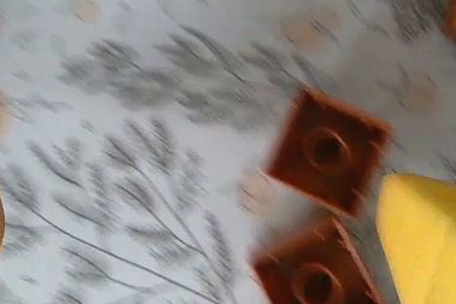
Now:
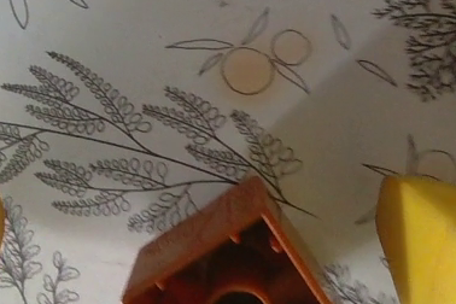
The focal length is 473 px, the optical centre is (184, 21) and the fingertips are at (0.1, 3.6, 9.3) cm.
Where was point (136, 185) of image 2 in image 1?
[238, 102]
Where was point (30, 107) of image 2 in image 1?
[171, 59]
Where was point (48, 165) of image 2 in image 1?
[184, 94]
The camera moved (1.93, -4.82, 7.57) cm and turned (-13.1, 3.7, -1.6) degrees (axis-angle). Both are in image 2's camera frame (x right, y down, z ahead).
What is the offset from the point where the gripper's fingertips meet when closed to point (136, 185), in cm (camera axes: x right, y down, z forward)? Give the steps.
Same point in image 1: (238, 102)
Lens distortion: small
Corrected for the turn = (238, 102) rotated by (13.1, -3.7, 1.6) degrees = (206, -6)
Disparity in y = -6 - 185 = -191 px
Pixels from centre = -6 - 21 = -27 px
Depth = (focal length * move down - pixels from centre * move ahead) / disparity = (473 * (-4.82) - (-27) * 7.57) / (-191) = (-2279.86 - (-204.39)) / (-191) = -2075.47 / (-191) = 10.9 cm
Right of the camera = (x - centre x) * depth / focal length = (136 - 184) * 10.9 / 473 = -1.1 cm
Down from the camera = (y - centre y) * depth / focal length = (185 - 21) * 10.9 / 473 = 3.8 cm
Offset = (right, down, depth) - fingertips = (-1.1, 3.8, 10.9) - (0.1, 3.6, 9.3) = (-1.2, 0.2, 1.6) cm
Would the fingertips close on that exact spot? maybe
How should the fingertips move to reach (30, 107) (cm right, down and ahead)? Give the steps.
Same point in image 1: (171, 59)
Lens distortion: small
Corrected for the turn = (171, 59) rotated by (13.1, -3.7, 1.6) degrees = (140, -51)
Disparity in y = -51 - 107 = -158 px
Pixels from centre = -51 - 21 = -72 px
Depth = (focal length * move down - pixels from centre * move ahead) / disparity = (473 * (-4.82) - (-72) * 7.57) / (-158) = (-2279.86 - (-545.04)) / (-158) = -1734.82 / (-158) = 11.0 cm
Right of the camera = (x - centre x) * depth / focal length = (30 - 184) * 11.0 / 473 = -3.6 cm
Down from the camera = (y - centre y) * depth / focal length = (107 - 21) * 11.0 / 473 = 2.0 cm
Offset = (right, down, depth) - fingertips = (-3.6, 2.0, 11.0) - (0.1, 3.6, 9.3) = (-3.7, -1.6, 1.7) cm
Would the fingertips close on that exact spot? no
